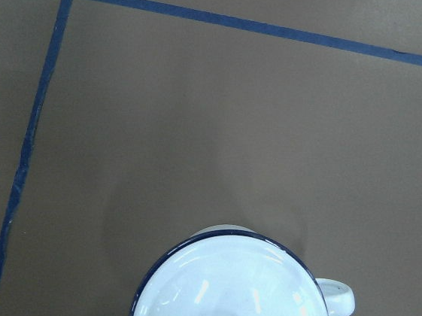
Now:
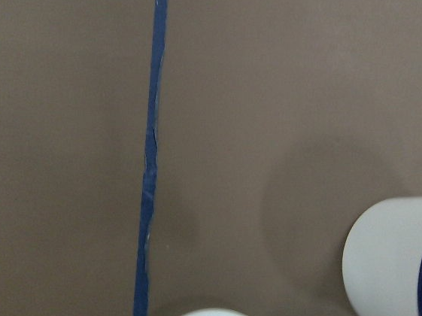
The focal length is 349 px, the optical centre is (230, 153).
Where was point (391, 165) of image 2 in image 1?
[236, 194]
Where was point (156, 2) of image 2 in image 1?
[54, 27]
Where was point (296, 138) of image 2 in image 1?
[153, 158]
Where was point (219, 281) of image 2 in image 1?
[61, 268]
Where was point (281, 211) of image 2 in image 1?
[126, 220]
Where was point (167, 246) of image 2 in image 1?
[24, 232]
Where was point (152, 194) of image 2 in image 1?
[20, 188]
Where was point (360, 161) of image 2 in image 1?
[207, 187]
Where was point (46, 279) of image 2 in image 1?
out of view
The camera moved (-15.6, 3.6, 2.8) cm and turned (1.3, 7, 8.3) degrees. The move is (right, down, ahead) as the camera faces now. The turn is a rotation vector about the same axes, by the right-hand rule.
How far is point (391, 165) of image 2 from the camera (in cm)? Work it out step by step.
In image 1: (236, 194)
Lens distortion: small
Corrected for the turn = (236, 194) rotated by (-1.3, -7, -8.3) degrees = (200, 204)
Parallax in x = 200 − 391 = -191 px
Pixels from centre = 200 − 230 = -30 px
Depth = (focal length × move right − pixels from centre × move ahead) / parallax = (349 × (-15.6) − (-30) × 2.8) / (-191) = (-5444.4 − (-84)) / (-191) = -5360.4 / (-191) = 28.1 cm
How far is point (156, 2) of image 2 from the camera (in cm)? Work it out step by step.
In image 1: (54, 27)
Lens distortion: small
Corrected for the turn = (54, 27) rotated by (-1.3, -7, -8.3) degrees = (-19, 58)
Parallax in x = -19 − 156 = -175 px
Pixels from centre = -19 − 230 = -249 px
Depth = (focal length × move right − pixels from centre × move ahead) / parallax = (349 × (-15.6) − (-249) × 2.8) / (-175) = (-5444.4 − (-697.2)) / (-175) = -4747.2 / (-175) = 27.1 cm
